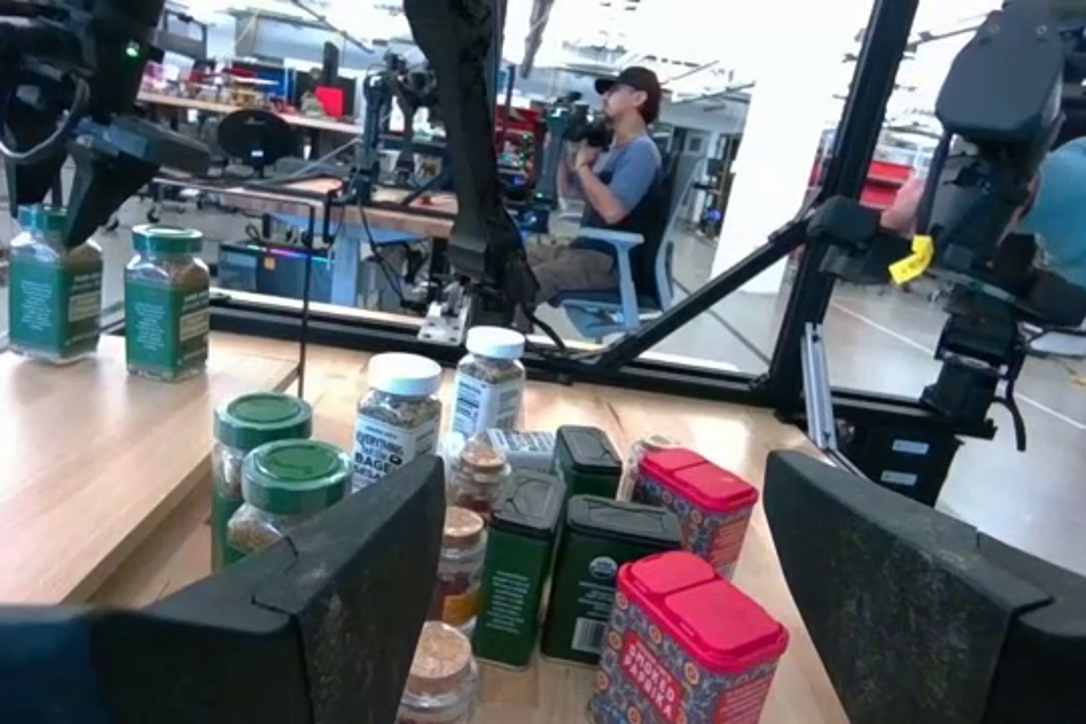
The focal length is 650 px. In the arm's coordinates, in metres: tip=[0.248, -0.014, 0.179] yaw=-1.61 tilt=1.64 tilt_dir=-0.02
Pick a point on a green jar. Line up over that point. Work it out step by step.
Green jar: at (296, 473)
Where the gripper would land: below the picture
Error right in the picture ≈ -0.100 m
Error up in the picture ≈ 0.144 m
Picture right, in the arm's axes = (cos(yaw), sin(yaw)) = (cos(-1.61), sin(-1.61)) = (-0.039, -0.999)
Picture up, in the arm's axes = (-sin(yaw), cos(yaw)) = (0.999, -0.039)
Move = error right · picture right + error up · picture up = -0.100 · (-0.039, -0.999) + 0.144 · (0.999, -0.039) = (0.148, 0.094) m
Target = tip + move = (0.248, -0.014) + (0.148, 0.094) = (0.396, 0.080) m
Length of the move = √(0.148² + 0.094²) = 0.175 m
Lined up already (within 0.02 m)? 0.175 ≥ 0.02, so no
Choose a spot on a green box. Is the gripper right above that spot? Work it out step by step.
Green box: at (527, 505)
Where the gripper would land: below the picture
Error right in the picture ≈ 0.000 m
Error up in the picture ≈ 0.187 m
Picture right, in the arm's axes = (cos(yaw), sin(yaw)) = (cos(-1.61), sin(-1.61)) = (-0.039, -0.999)
Picture up, in the arm's axes = (-sin(yaw), cos(yaw)) = (0.999, -0.039)
Move = error right · picture right + error up · picture up = 0.000 · (-0.039, -0.999) + 0.187 · (0.999, -0.039) = (0.187, -0.007) m
Target = tip + move = (0.248, -0.014) + (0.187, -0.007) = (0.435, -0.021) m
Length of the move = √(0.187² + (-0.007)²) = 0.187 m
Lined up (within 0.02 m)? 0.187 ≥ 0.02, so no
